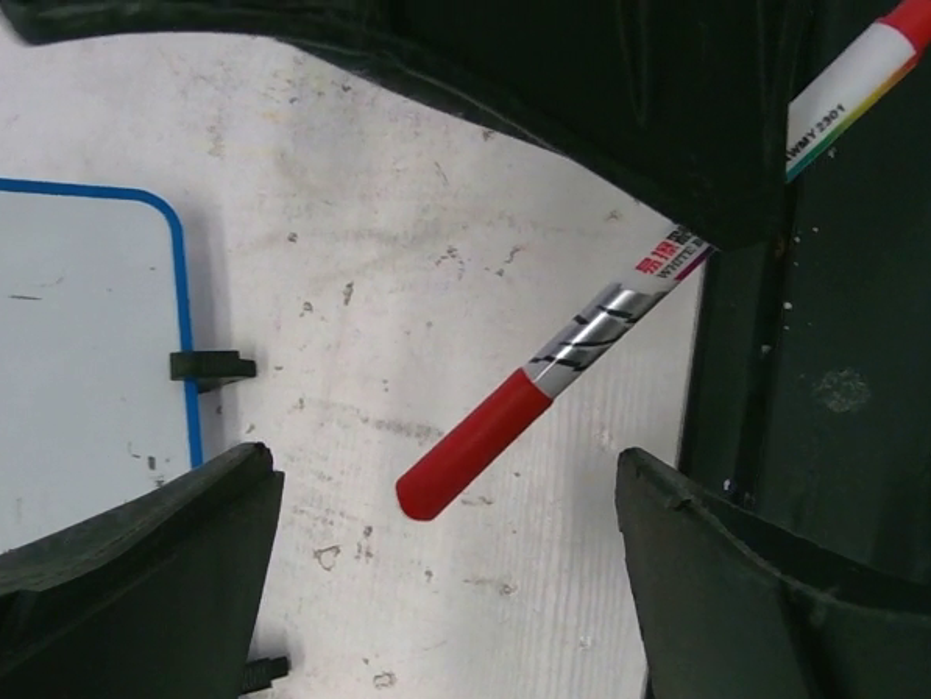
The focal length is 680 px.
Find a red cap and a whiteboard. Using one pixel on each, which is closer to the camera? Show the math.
Red cap: pixel (471, 445), depth ≈ 14.9 cm
Whiteboard: pixel (3, 420), depth ≈ 27.9 cm
Comparison: 14.9 < 27.9
Answer: red cap
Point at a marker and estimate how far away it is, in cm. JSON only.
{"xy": [880, 55], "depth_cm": 12.2}
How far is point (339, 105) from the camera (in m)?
0.329
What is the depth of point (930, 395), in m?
0.227
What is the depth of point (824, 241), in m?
0.245
